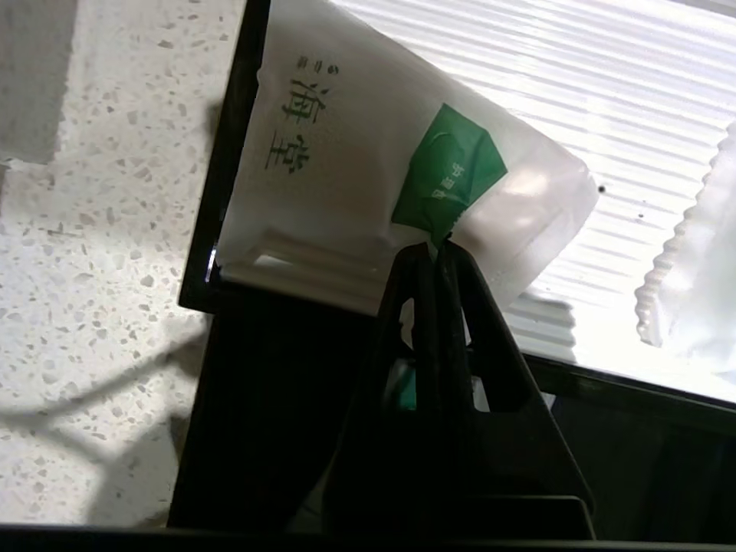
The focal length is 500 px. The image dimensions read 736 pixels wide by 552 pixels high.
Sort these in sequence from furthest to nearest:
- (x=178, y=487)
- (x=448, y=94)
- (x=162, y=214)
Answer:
(x=162, y=214)
(x=178, y=487)
(x=448, y=94)

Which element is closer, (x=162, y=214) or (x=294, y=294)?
(x=294, y=294)

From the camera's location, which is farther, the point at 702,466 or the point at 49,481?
the point at 49,481

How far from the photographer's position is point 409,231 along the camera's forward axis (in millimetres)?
129

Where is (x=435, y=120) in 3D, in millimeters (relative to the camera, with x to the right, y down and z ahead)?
(17, -38, 122)

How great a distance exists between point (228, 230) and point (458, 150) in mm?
64

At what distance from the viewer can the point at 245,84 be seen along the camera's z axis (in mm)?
129

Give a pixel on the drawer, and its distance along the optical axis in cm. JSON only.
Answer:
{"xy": [269, 399], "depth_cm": 19.0}

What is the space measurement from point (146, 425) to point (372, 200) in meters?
0.15

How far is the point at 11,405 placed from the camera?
208 mm

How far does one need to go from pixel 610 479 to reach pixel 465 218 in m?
0.12

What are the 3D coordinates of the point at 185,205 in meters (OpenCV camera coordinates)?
(-0.072, -0.028, 0.202)

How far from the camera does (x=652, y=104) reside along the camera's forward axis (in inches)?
5.51

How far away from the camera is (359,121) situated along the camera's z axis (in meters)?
0.12

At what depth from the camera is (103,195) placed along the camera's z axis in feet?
0.67

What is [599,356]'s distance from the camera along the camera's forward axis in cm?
14.2

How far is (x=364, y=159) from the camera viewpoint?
0.13 meters

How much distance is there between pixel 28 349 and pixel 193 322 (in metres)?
0.07
